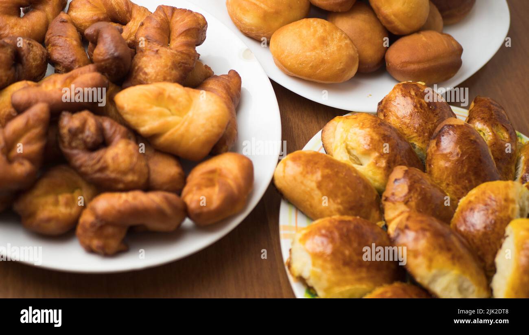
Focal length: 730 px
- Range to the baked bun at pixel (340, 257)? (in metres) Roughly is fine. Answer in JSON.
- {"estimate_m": 0.54}
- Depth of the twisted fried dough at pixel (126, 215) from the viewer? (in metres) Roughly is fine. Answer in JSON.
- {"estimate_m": 0.53}
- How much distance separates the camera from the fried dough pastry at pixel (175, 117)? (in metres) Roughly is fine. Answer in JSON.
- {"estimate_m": 0.58}
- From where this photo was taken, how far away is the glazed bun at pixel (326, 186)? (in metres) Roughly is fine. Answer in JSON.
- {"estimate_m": 0.59}
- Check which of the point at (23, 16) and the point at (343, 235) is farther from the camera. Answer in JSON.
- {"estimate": "point at (23, 16)"}
